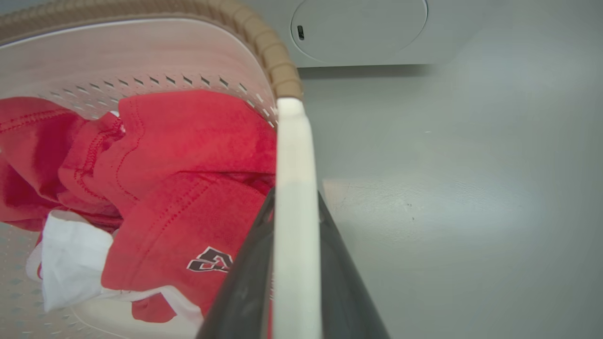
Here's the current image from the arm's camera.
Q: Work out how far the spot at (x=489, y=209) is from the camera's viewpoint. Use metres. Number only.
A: 0.21
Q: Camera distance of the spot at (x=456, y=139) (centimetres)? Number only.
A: 21
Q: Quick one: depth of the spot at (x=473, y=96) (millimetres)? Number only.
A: 214
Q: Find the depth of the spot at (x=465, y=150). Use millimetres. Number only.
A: 213
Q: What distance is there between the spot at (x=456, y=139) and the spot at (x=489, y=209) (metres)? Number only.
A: 0.07
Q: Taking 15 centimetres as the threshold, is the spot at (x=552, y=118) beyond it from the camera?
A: yes
